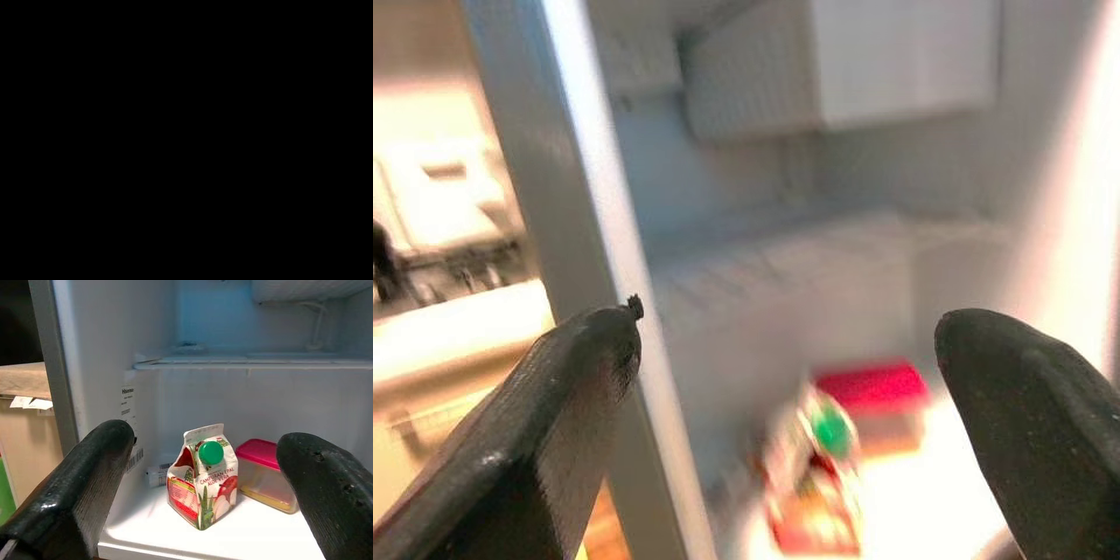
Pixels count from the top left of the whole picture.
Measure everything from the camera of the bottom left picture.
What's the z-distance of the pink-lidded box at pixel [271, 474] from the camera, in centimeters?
Estimated at 29.8 cm.
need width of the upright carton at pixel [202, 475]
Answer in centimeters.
Just about 9.0 cm.
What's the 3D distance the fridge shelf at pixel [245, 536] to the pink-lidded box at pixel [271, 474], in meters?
It's about 0.082 m.
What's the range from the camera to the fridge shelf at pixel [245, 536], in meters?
The camera is 0.270 m from the fridge shelf at pixel [245, 536].
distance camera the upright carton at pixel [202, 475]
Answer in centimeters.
27.7 cm from the camera.
